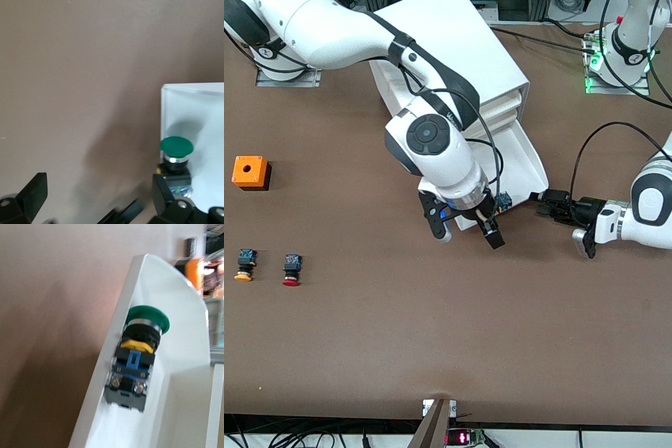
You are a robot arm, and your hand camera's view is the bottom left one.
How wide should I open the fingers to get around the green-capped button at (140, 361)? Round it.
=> It measures about 3 centimeters.
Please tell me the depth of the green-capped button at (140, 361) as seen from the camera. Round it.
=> Looks like 19 centimeters.
